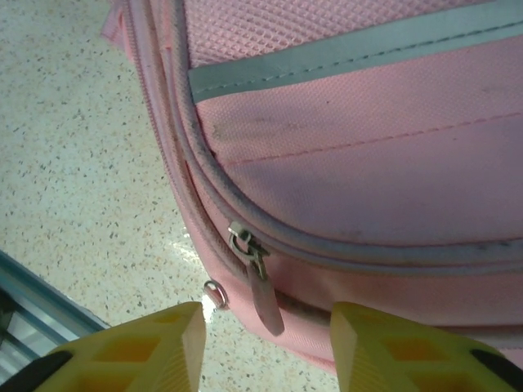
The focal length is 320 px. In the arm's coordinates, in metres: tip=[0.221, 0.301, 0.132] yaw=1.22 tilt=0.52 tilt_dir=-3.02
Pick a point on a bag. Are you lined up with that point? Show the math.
Bag: at (340, 136)
Where the gripper would land: (272, 310)
Gap right in the image ≈ 0.022 m
Gap up in the image ≈ 0.052 m
Image right, in the arm's axes = (cos(yaw), sin(yaw)) = (cos(1.22), sin(1.22)) = (0.344, 0.939)
Image up, in the arm's axes = (-sin(yaw), cos(yaw)) = (-0.939, 0.344)
Move = gap right × image right + gap up × image up = 0.022 × (0.344, 0.939) + 0.052 × (-0.939, 0.344) = (-0.041, 0.039) m
Target = tip + move = (0.221, 0.301) + (-0.041, 0.039) = (0.180, 0.340) m
Distance to move = √((-0.041)² + 0.039²) = 0.057 m
Lined up (within 0.02 m)? 0.057 ≥ 0.02, so no
